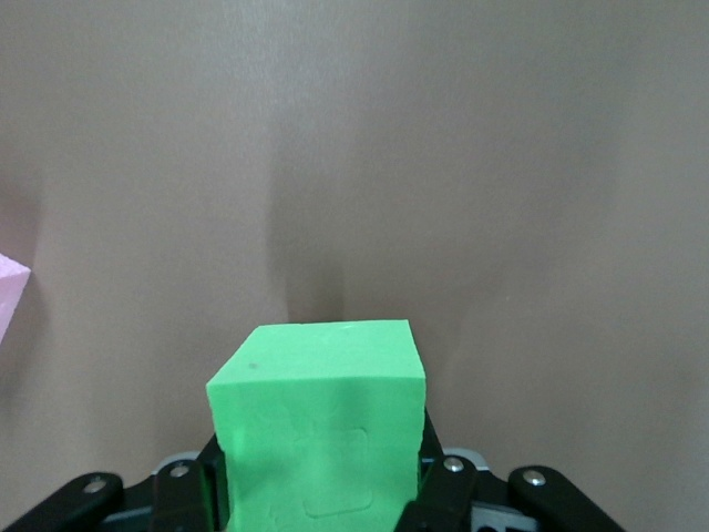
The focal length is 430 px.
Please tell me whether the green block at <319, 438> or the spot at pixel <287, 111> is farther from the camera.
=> spot at pixel <287, 111>
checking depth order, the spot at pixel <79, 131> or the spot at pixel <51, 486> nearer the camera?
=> spot at pixel <79, 131>
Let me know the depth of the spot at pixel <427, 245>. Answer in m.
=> 0.195
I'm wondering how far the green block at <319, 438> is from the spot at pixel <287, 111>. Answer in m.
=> 0.135
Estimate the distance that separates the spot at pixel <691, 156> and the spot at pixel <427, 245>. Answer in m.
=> 0.119
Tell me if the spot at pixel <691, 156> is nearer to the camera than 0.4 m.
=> Yes
